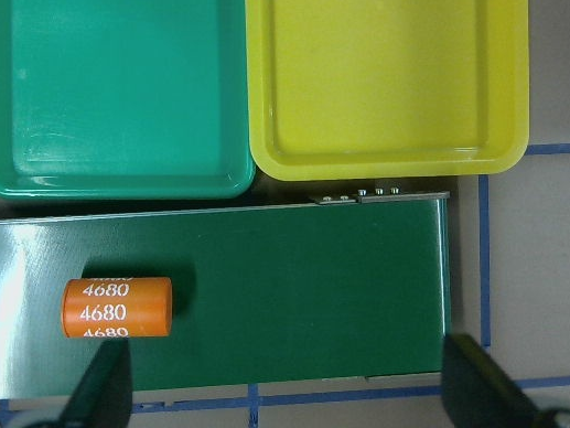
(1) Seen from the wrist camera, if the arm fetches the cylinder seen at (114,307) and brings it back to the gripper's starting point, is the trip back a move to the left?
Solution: No
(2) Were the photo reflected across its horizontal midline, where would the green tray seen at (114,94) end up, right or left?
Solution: Left
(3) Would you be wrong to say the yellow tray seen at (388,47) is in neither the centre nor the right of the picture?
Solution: Yes
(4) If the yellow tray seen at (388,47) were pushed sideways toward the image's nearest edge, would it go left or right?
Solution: Right
